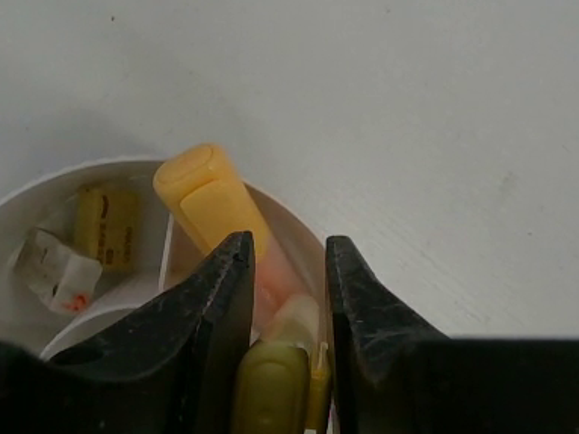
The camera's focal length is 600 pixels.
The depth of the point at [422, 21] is 11.9 inches.
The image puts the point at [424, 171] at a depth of 11.9 inches.
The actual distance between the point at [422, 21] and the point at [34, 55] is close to 7.6 inches.
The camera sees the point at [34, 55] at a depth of 10.8 inches.
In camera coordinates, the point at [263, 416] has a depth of 3.9 inches.
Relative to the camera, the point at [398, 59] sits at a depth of 11.8 inches.
